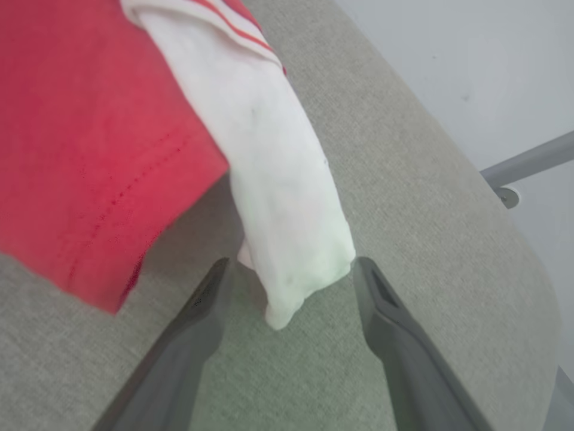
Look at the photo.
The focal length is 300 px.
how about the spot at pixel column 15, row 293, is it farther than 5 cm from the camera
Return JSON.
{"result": true}
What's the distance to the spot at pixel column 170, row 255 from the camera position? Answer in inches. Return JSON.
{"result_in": 5.3}
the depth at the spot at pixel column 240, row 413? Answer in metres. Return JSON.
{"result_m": 0.134}
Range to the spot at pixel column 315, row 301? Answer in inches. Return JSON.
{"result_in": 6.3}
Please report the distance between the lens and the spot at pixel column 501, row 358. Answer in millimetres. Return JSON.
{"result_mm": 208}
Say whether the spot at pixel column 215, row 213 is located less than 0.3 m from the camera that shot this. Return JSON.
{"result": true}
